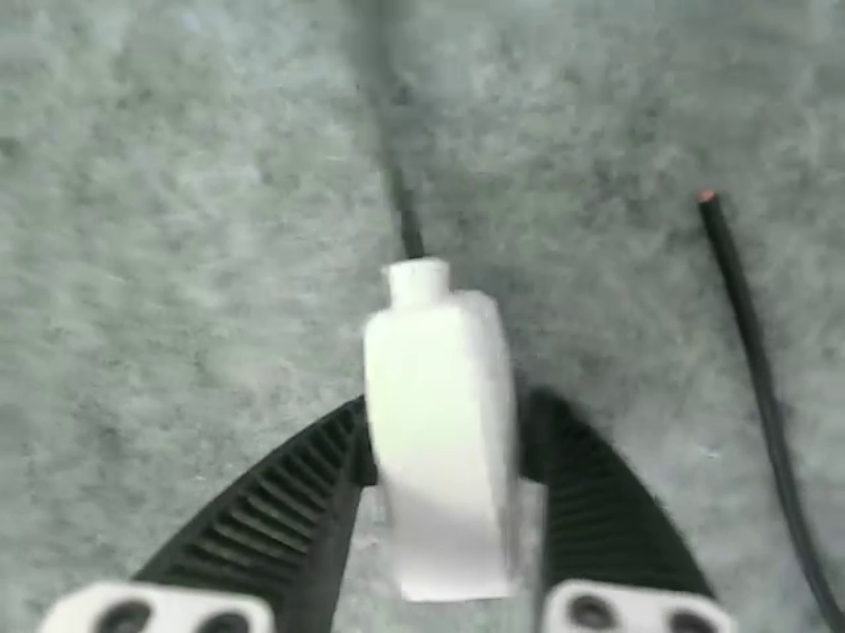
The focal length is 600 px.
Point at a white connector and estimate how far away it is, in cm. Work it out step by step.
Pixel: (441, 402)
Endpoints: (371, 432), (514, 427)
Size in the image = sqrt((514 - 371)**2 + (432 - 427)**2) = 143 px
Actual size ~ 2.7 cm
Depth = focal length * actual size / size in the image = 600 * 2.7 / 143 = 11.3 cm
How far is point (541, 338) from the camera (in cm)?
13.5
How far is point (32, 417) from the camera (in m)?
0.17
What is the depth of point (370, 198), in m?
0.14
